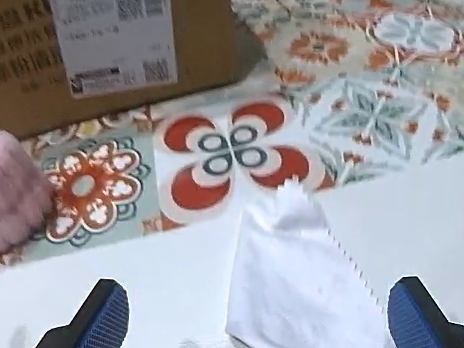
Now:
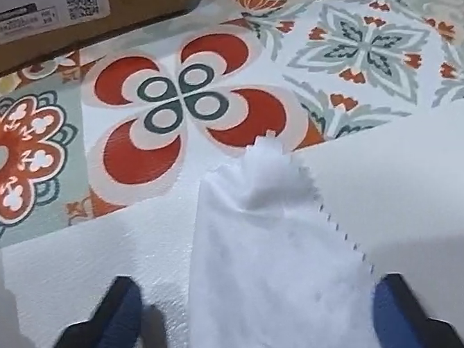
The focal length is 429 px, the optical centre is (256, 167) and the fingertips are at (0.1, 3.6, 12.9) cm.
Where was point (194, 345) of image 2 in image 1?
[232, 314]
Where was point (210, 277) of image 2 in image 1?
[246, 272]
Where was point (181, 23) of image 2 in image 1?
[232, 92]
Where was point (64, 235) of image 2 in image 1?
[139, 243]
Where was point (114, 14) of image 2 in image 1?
[180, 82]
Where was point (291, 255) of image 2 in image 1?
[304, 262]
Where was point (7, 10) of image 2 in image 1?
[96, 70]
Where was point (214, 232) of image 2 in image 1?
[251, 243]
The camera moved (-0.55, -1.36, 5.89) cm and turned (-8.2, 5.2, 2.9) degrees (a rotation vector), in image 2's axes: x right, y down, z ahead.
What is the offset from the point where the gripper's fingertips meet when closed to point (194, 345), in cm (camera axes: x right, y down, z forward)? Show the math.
Same point in image 1: (232, 314)
Lens distortion: noticeable, but triangulation still works here
Corrected for the turn = (232, 314) rotated by (8.2, -5.2, -2.9) degrees = (200, 251)
Shift in y = 251 - 345 = -94 px
Pixels from centre = 251 - 167 = 84 px
Depth = (focal length * move down - pixels from centre * move ahead) / shift = (429 * (-1.36) - 84 * 5.89) / (-94) = (-583.44 - 494.76) / (-94) = -1078.2 / (-94) = 11.5 cm
Right of the camera: about -1.8 cm
Down from the camera: about 5.1 cm
From the fingertips = (right, down, depth) - fingertips = (-1.8, 5.1, 11.5) - (0.1, 3.6, 12.9) = (-1.9, 1.5, -1.4) cm
Would the fingertips close on that exact spot? maybe
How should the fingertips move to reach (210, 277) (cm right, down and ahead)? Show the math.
Same point in image 1: (246, 272)
Lens distortion: small
Corrected for the turn = (246, 272) rotated by (8.2, -5.2, -2.9) degrees = (211, 210)
Shift in y = 210 - 277 = -67 px
Pixels from centre = 210 - 167 = 43 px
Depth = (focal length * move down - pixels from centre * move ahead) / shift = (429 * (-1.36) - 43 * 5.89) / (-67) = (-583.44 - 253.27) / (-67) = -836.71 / (-67) = 12.5 cm
Right of the camera = (x - centre x) * depth / focal length = (210 - 256) * 12.5 / 429 = -1.3 cm
Down from the camera = (y - centre y) * depth / focal length = (277 - 167) * 12.5 / 429 = 3.2 cm
From the fingertips = (right, down, depth) - fingertips = (-1.3, 3.2, 12.5) - (0.1, 3.6, 12.9) = (-1.4, -0.4, -0.4) cm
Would the fingertips close on that exact spot? yes
